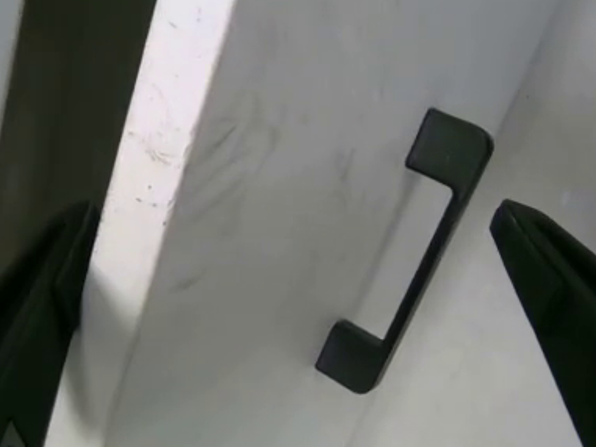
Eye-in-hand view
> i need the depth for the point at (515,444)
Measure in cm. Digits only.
52.2
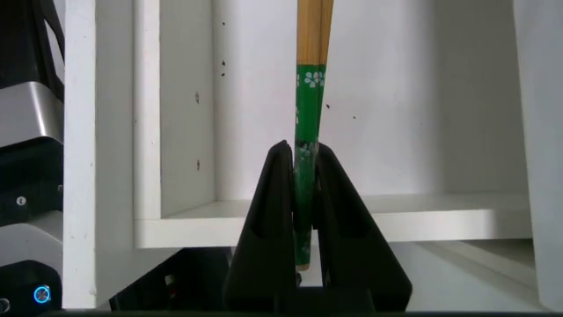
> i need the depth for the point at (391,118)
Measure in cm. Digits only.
26.8
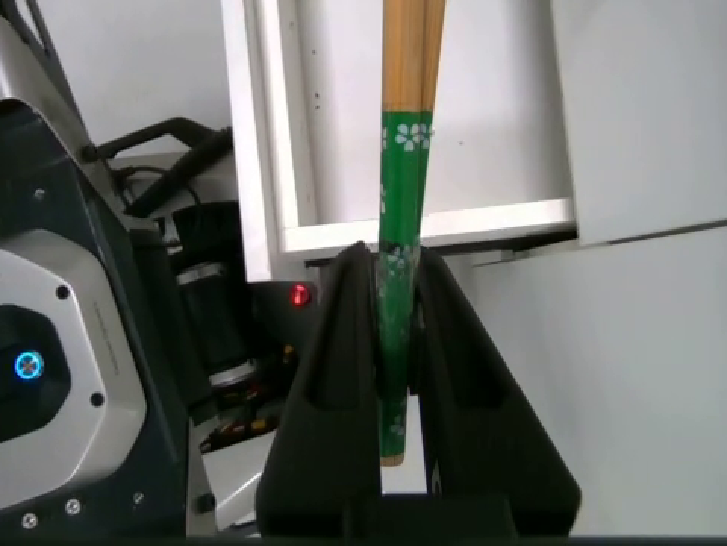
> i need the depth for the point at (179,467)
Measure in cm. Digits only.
27.1
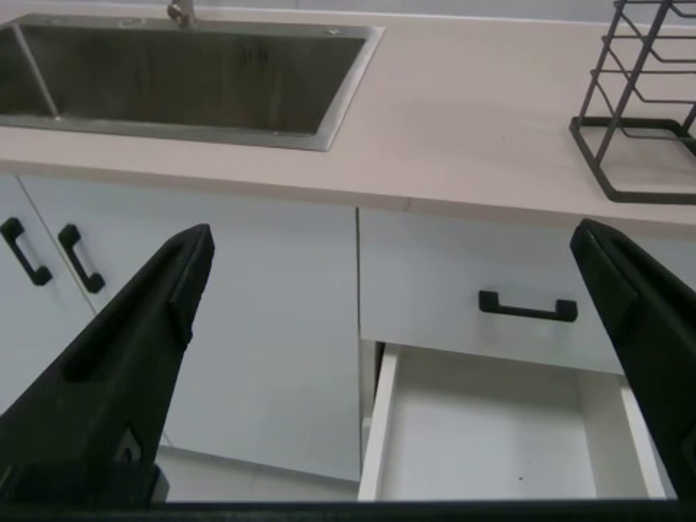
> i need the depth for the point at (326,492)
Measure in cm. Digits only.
91.4
